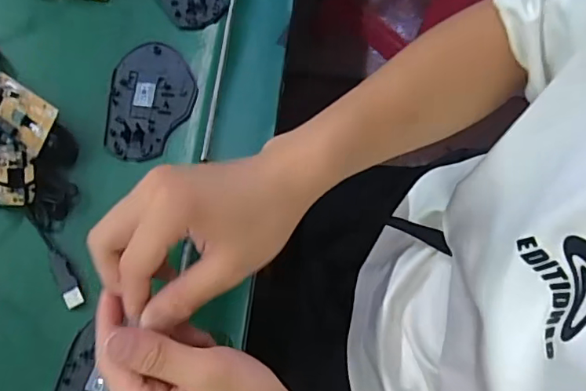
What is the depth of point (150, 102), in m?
0.44
